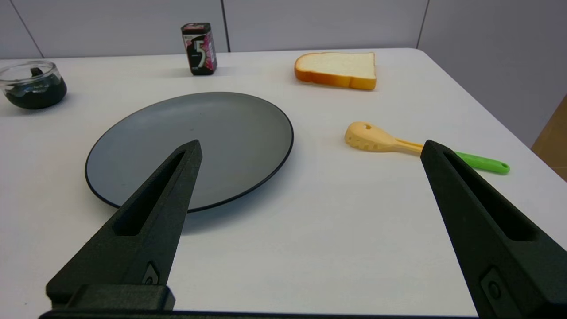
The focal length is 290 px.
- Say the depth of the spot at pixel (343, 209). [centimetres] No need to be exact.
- 29 centimetres
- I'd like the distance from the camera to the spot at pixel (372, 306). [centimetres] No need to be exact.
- 22 centimetres
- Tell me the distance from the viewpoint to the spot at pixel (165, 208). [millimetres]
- 90 millimetres
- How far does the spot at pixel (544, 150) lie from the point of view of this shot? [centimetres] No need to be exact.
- 135 centimetres
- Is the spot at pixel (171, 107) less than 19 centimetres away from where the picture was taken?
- no
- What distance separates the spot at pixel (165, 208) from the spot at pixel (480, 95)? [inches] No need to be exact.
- 32 inches
